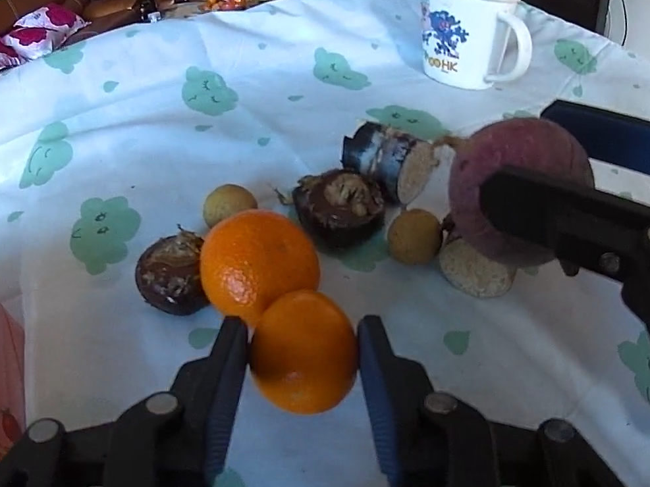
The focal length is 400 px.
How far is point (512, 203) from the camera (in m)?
0.09
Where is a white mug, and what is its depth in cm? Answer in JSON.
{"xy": [468, 17], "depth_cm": 28.5}
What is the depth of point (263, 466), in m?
0.12
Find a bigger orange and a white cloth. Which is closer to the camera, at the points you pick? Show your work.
Bigger orange: at (255, 255), depth ≈ 14.2 cm
White cloth: at (139, 118), depth ≈ 29.5 cm
Compare the depths: 14.2 < 29.5
Answer: bigger orange
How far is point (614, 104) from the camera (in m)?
0.28
